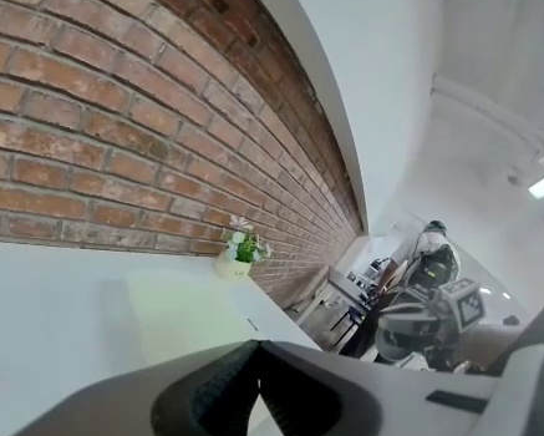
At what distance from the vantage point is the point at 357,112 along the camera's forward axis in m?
0.640

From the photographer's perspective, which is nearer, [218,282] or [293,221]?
[218,282]

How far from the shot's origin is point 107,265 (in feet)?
1.076

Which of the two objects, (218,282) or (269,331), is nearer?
(269,331)

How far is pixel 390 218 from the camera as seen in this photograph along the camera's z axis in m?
2.809

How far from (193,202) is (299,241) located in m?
0.855

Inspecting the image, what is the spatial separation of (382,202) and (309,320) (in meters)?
1.828

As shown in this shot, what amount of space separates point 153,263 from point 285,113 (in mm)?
615

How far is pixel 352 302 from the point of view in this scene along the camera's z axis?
1.442 m

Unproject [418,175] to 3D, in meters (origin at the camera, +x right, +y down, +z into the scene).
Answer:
(2.371, -0.769, 2.699)

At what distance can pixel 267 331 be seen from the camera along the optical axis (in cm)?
45.8

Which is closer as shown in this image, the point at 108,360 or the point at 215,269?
the point at 108,360

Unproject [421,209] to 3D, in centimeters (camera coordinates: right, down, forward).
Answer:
(235.9, -20.7, 262.2)

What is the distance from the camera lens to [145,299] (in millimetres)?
315

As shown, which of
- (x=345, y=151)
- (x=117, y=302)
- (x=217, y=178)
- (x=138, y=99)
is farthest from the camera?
(x=345, y=151)

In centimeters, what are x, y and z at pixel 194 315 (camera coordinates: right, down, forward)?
(-17.4, 21.8, 36.2)

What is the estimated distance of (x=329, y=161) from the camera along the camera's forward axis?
3.197ft

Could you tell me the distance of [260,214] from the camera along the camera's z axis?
0.783 metres

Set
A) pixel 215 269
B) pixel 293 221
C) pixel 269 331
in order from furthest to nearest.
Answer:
pixel 293 221 → pixel 215 269 → pixel 269 331

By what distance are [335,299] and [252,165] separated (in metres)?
3.347

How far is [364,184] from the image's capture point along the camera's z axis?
115.1cm

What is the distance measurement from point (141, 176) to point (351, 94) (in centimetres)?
64.9

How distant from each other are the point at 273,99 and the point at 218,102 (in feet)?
0.612
